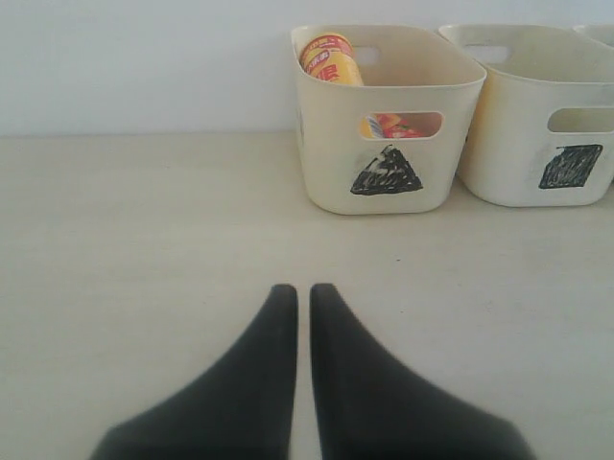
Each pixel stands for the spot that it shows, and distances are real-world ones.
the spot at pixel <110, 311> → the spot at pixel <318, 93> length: 10.0 inches
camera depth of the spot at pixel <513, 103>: 17.9 inches
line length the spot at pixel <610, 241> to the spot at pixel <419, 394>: 19.5 inches
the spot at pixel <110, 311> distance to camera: 14.6 inches
